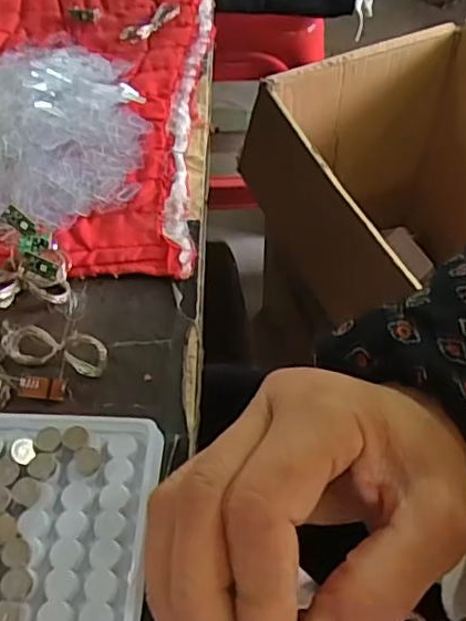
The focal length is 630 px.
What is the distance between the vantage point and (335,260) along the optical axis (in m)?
0.952

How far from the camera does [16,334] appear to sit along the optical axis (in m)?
0.333

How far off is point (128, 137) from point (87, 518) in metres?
0.254

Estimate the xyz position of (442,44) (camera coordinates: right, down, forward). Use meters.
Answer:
(0.293, -0.372, 0.882)

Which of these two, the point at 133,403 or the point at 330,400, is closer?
the point at 330,400

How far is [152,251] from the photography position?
0.367m

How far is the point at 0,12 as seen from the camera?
20.04 inches

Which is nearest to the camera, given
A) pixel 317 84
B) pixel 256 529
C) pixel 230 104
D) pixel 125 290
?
pixel 256 529

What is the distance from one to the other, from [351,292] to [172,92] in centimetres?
59.1

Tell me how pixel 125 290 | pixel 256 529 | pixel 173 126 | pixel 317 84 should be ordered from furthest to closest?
1. pixel 317 84
2. pixel 173 126
3. pixel 125 290
4. pixel 256 529

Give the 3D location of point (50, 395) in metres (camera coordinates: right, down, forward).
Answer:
(-0.091, 0.043, 0.318)

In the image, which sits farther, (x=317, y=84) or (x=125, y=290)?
(x=317, y=84)

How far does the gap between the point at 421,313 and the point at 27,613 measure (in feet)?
0.642

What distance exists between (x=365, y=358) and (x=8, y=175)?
25.9 centimetres

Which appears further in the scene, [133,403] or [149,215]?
[149,215]

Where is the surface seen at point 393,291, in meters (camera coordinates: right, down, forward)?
(0.245, -0.029, 0.964)

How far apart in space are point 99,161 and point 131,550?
24.8 centimetres

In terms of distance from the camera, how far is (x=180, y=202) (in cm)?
39.1

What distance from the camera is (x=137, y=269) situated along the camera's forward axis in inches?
14.24

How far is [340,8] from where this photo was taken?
0.958 metres

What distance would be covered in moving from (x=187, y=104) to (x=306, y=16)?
61.6cm

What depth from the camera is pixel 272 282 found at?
1.008 meters

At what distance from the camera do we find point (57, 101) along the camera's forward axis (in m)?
0.420
